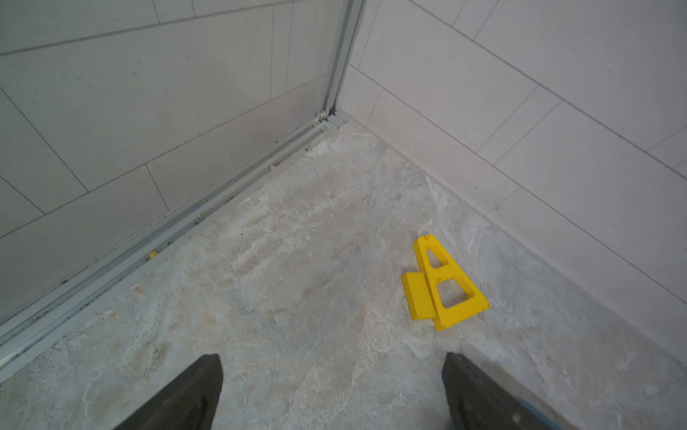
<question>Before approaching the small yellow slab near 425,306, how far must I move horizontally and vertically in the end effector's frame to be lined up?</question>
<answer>right: 0.122 m, then down: 0.146 m</answer>
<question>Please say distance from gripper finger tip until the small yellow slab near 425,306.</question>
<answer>roughly 0.259 m</answer>
